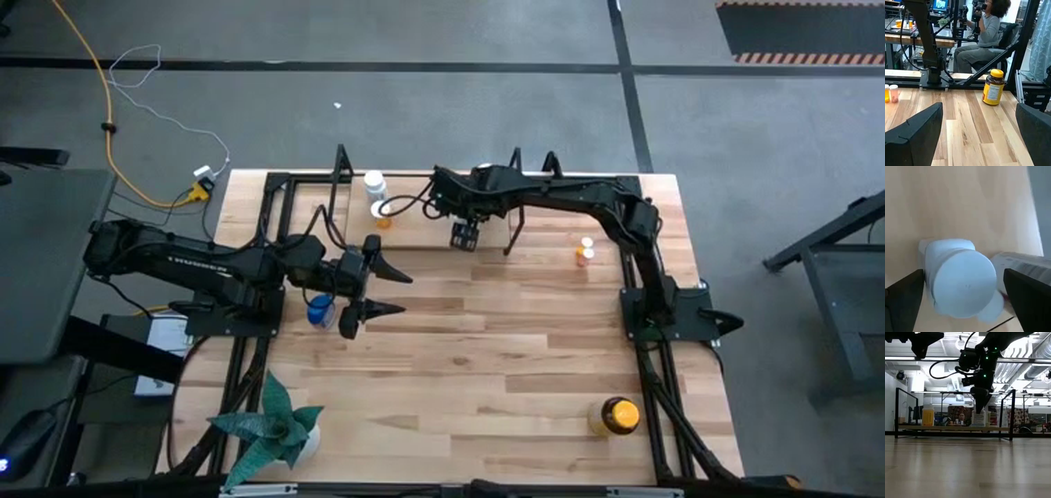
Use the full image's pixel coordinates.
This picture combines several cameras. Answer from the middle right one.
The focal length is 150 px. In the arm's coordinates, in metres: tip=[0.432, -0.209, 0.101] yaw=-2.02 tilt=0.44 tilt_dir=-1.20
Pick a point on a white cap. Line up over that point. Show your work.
White cap: at (960, 283)
Where the gripper would land: (966, 274)
Offset right in the image: about -0.013 m
Offset up in the image: about -0.001 m
Image right, in the arm's axes = (cos(yaw), sin(yaw)) = (cos(-2.02), sin(-2.02)) = (-0.434, -0.901)
Image up, in the arm's axes = (-sin(yaw), cos(yaw)) = (0.901, -0.434)
Move = offset right * image right + offset up * image up = -0.013 * (-0.434, -0.901) + (-0.001) * (0.901, -0.434) = (0.005, 0.012) m
Target = tip + move = (0.432, -0.209) + (0.005, 0.012) = (0.437, -0.197) m
Distance to move = sqrt(0.005^2 + 0.012^2) = 0.013 m
Lined up to begin with (within 0.02 m)? 0.013 < 0.02, so yes
